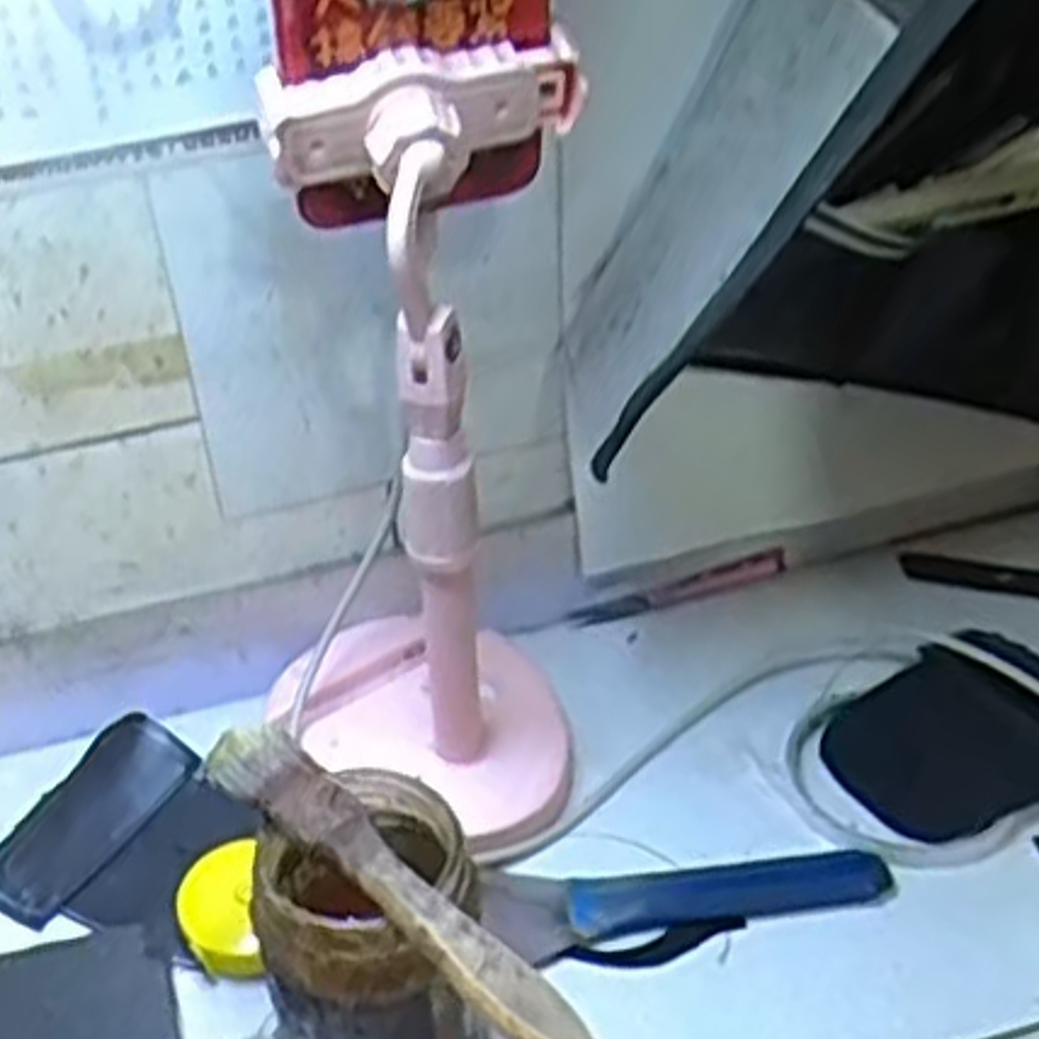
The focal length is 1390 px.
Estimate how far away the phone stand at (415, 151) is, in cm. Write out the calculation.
Edges: (482, 46), (482, 854)
Real span ≈ 26.8 cm
Apparent span = 854 - 46 = 808 px
Depth = focal length · real span / apparent span = 1390 · 26.8 / 808 = 46.1 cm
